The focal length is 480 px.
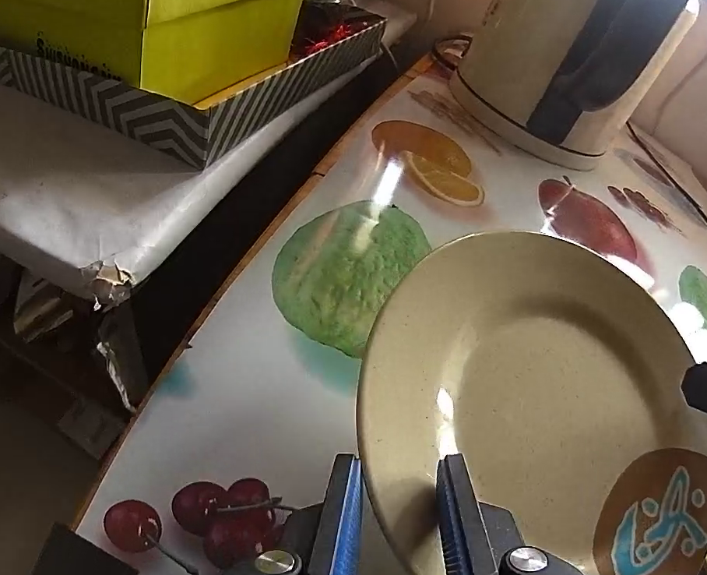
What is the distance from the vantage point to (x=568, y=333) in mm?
166

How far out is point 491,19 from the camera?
307 mm

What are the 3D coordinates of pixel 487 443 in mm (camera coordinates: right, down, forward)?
(41, 47, 137)

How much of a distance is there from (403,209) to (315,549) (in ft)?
0.62

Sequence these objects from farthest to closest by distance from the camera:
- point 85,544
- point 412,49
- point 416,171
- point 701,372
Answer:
1. point 412,49
2. point 416,171
3. point 701,372
4. point 85,544

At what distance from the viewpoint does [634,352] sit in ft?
0.54

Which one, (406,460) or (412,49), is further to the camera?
(412,49)

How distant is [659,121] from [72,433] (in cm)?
94.0

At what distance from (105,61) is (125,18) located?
0.03 metres

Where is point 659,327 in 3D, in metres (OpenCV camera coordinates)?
(0.125, 0.013, 0.167)

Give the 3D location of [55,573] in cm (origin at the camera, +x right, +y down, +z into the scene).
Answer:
(-9.4, 8.2, 10.6)

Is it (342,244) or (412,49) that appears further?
(412,49)

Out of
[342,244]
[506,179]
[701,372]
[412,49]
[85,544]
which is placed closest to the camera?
[85,544]

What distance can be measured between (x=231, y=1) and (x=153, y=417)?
215mm

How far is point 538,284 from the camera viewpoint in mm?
168

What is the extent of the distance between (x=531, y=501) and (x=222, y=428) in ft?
0.34

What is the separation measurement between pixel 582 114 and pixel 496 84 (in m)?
0.07

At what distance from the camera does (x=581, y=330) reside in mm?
168

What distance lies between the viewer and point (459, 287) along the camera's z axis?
0.16 meters

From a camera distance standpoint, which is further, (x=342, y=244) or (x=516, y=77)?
(x=516, y=77)

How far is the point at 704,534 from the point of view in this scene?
0.389ft

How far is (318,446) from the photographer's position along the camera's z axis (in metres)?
0.16

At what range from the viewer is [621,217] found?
12.42 inches
